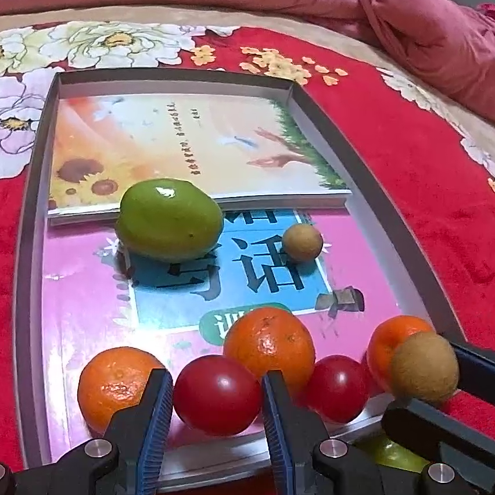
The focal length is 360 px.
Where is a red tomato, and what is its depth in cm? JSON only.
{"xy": [216, 394], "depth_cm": 11.1}
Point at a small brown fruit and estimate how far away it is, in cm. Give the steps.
Location: (302, 242)
Endpoints: (302, 223), (302, 265)
Size in pixels = 265 − 223 = 42 px
Actual size ≈ 2.4 cm
Distance = focal length × actual size ÷ size in pixels = 360 × 2.4 ÷ 42 = 20.6 cm
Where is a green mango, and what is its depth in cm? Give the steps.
Location: (168, 220)
Endpoints: (119, 207), (221, 233)
Size in pixels = √((221 − 119)² + (233 − 207)²) = 105 px
Actual size ≈ 5.2 cm
Distance = focal length × actual size ÷ size in pixels = 360 × 5.2 ÷ 105 = 17.8 cm
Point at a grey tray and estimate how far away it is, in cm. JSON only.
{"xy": [26, 262], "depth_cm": 15.3}
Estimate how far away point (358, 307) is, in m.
0.204
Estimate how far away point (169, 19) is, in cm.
42.9
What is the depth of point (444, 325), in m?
0.185
